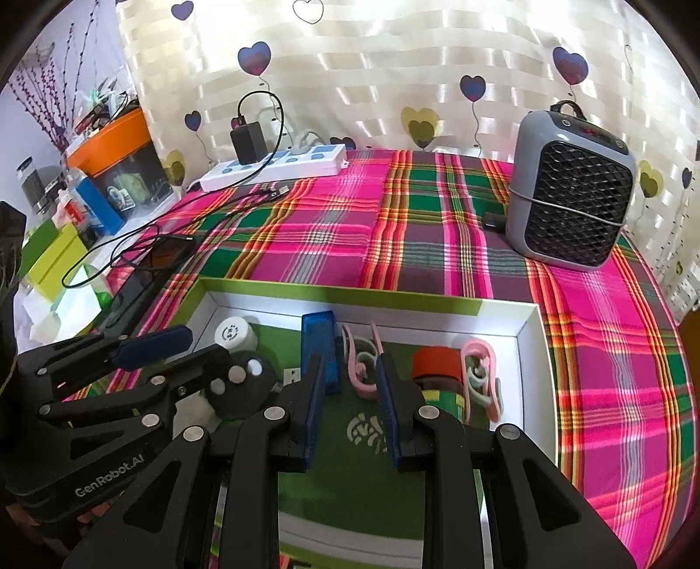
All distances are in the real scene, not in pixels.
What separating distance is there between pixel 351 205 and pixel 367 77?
0.233 m

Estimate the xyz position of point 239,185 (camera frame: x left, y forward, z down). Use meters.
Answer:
(0.178, 0.389, -0.176)

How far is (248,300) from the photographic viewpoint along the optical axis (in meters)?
0.193

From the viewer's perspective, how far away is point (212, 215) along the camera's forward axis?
334mm

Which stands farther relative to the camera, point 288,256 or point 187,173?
point 187,173

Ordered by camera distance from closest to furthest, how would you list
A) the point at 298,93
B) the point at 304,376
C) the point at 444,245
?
the point at 304,376
the point at 444,245
the point at 298,93

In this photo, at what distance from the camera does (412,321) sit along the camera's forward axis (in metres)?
0.166

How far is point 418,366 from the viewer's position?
0.131 meters

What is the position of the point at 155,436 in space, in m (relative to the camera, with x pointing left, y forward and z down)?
(0.067, 0.066, 0.050)

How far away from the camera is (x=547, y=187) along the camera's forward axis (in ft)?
0.484

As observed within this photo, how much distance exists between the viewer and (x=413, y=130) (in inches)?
14.60

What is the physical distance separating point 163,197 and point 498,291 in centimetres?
59.6

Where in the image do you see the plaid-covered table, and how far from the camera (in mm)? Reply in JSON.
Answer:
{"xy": [333, 237], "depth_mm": 252}

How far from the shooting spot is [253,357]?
15.7cm

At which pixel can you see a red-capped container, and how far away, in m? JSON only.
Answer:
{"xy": [438, 372], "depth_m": 0.122}

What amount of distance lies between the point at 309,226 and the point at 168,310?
16.8cm

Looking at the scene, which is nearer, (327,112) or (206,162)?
(327,112)

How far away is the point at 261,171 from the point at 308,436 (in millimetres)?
394

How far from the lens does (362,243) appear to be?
0.797ft
